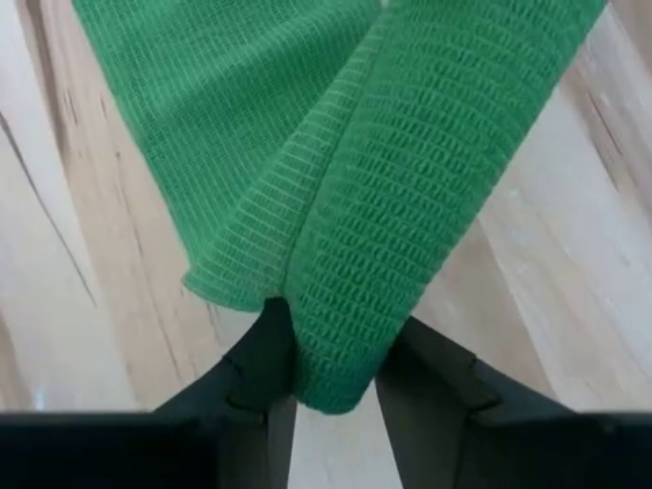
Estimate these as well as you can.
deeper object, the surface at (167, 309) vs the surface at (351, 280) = the surface at (167, 309)
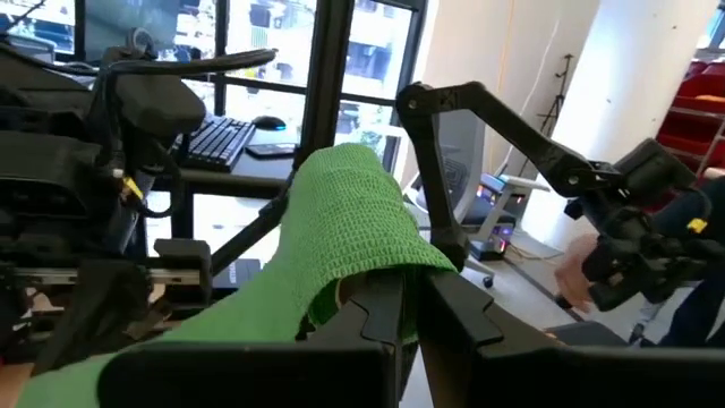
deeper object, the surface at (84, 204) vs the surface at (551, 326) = the surface at (551, 326)
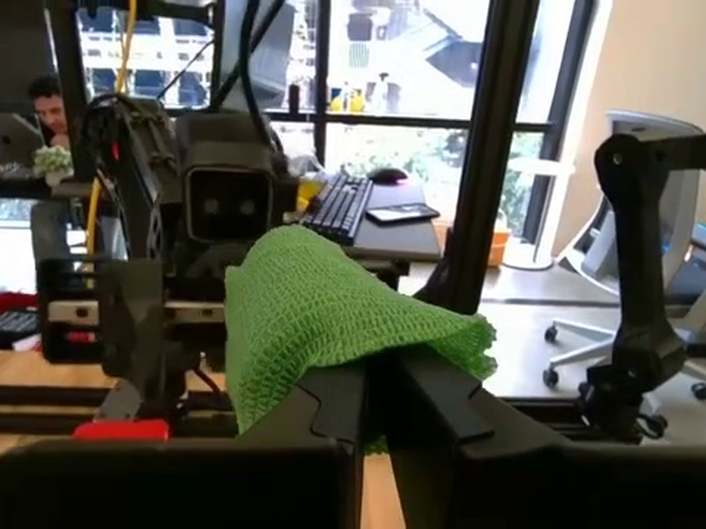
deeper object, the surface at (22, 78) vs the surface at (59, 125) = the surface at (22, 78)
